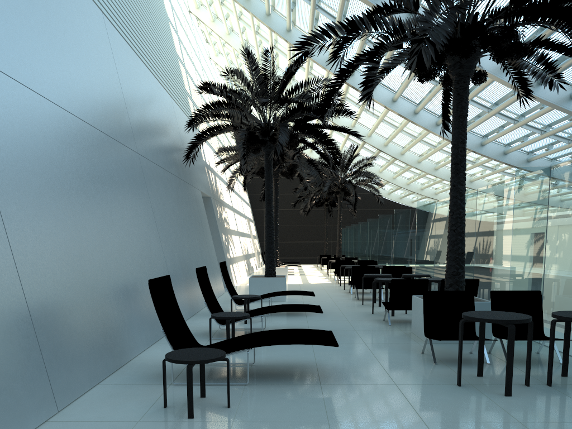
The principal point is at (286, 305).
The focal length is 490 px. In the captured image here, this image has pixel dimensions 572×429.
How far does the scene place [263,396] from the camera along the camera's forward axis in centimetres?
490

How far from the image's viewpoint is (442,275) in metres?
12.3

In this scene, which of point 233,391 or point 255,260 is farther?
point 255,260

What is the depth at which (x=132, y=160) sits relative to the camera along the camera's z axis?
8.56 m

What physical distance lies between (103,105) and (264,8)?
1354cm

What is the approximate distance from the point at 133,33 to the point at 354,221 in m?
28.3

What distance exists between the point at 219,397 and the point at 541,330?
15.0 feet

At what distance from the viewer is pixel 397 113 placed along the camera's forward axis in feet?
61.7

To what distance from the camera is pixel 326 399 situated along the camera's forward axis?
4800 millimetres

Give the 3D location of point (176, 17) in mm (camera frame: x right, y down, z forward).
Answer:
(-4206, -11019, 18663)

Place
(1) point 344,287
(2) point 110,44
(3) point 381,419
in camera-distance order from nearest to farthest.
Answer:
(3) point 381,419
(2) point 110,44
(1) point 344,287

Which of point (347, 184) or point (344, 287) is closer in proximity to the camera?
point (344, 287)

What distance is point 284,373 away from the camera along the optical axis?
5.76 meters

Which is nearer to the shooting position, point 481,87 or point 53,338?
point 53,338

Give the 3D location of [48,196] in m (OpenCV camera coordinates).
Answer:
(-2.52, -1.15, 5.17)

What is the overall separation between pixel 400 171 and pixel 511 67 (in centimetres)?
2072

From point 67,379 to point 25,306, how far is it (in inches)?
33.5

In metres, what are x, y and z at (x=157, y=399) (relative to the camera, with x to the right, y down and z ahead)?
(-1.27, 0.93, 4.84)

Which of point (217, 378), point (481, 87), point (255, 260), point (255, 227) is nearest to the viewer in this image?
point (217, 378)

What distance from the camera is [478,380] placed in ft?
18.0

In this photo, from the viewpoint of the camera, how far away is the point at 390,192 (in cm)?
3625

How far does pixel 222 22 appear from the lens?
79.4 feet

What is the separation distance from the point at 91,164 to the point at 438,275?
29.4 ft
